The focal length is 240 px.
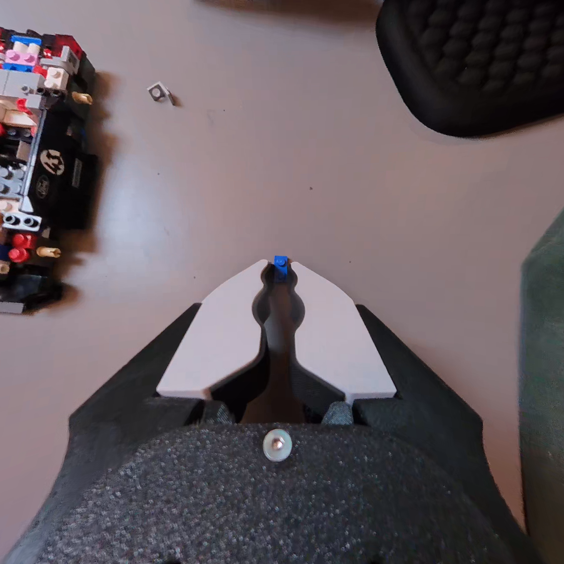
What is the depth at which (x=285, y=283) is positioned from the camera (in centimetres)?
14.6

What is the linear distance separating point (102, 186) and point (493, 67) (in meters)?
0.259

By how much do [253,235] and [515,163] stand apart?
7.42 inches

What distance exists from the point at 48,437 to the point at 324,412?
6.09 inches

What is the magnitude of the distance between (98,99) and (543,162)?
0.306 meters

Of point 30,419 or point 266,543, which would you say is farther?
point 30,419

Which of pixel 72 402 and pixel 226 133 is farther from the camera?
pixel 226 133

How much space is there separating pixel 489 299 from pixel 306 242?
0.122 m

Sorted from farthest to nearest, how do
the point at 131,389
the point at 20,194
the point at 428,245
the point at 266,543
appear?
the point at 428,245 > the point at 20,194 > the point at 131,389 > the point at 266,543

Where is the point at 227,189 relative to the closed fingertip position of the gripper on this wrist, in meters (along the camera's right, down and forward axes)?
(-0.034, -0.050, 0.009)

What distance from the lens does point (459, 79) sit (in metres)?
0.149

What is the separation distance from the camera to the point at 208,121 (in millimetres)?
158

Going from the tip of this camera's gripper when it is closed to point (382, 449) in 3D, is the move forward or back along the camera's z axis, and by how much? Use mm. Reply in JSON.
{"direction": "back", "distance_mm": 95}

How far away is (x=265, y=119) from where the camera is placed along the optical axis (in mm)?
160

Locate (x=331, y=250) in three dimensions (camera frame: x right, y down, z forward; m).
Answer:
(0.032, -0.020, 0.150)

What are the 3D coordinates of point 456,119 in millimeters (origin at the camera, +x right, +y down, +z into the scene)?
(115, -107, 156)

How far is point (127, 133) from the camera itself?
6.04 inches

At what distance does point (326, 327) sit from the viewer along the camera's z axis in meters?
0.083

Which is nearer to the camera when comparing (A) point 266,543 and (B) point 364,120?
(A) point 266,543

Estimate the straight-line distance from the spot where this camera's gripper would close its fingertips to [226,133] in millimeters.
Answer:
97

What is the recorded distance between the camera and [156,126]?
0.155 m

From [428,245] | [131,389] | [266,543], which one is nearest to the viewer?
[266,543]

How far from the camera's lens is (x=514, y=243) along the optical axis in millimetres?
156

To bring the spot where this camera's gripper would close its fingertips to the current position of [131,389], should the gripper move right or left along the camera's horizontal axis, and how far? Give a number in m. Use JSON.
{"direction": "left", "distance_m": 0.039}

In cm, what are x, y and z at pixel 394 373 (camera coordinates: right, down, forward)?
(3.3, 2.6, 6.8)

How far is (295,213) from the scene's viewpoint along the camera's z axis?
0.152 metres

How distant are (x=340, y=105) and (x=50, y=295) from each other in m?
0.218
